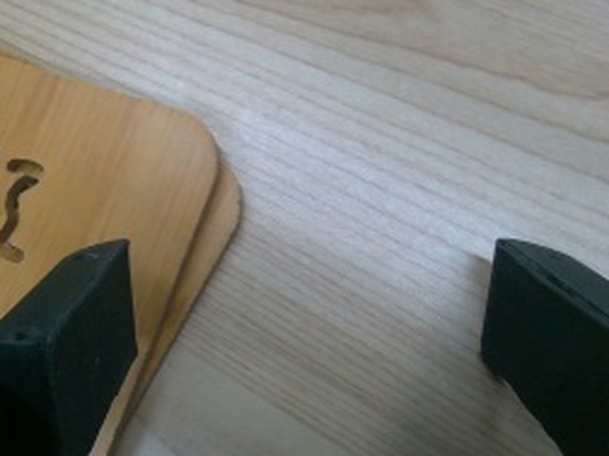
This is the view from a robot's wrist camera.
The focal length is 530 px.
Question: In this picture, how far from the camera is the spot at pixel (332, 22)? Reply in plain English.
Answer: The spot at pixel (332, 22) appears at a camera distance of 12 cm.

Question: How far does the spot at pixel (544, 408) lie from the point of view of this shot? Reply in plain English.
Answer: In this image, the depth of the spot at pixel (544, 408) is roughly 8 cm.

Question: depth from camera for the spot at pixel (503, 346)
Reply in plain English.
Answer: Seen from the camera, the spot at pixel (503, 346) lies at a depth of 9 cm.

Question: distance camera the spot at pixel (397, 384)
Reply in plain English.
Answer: The estimated depth of the spot at pixel (397, 384) from the camera is 11 cm.

